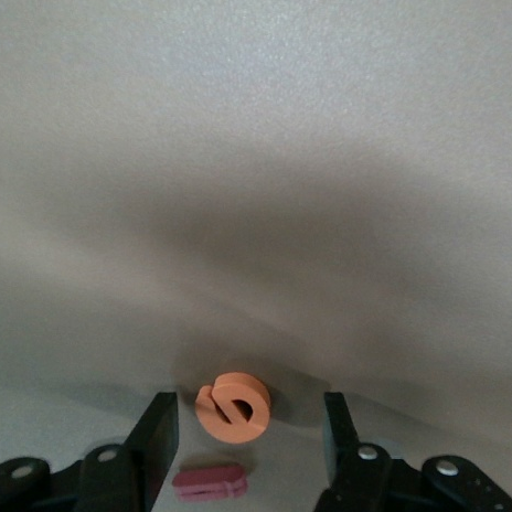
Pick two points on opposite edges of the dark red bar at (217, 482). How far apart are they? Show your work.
Actual size ≈ 2.8 cm
Edge pixels: (175, 488), (246, 479)
Size in pixels = √((246 − 175)² + (488 − 479)²) = 72 px
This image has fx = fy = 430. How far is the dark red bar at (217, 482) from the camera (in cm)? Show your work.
Distance from the camera = focal length × actual size / size in pixels = 430 × 2.8 / 72 = 16.7 cm
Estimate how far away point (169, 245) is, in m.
0.141
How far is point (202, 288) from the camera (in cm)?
14.5
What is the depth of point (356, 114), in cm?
12.7
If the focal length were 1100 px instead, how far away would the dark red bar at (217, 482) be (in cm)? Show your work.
Distance from the camera = focal length × actual size / size in pixels = 1100 × 2.8 / 72 = 42.8 cm
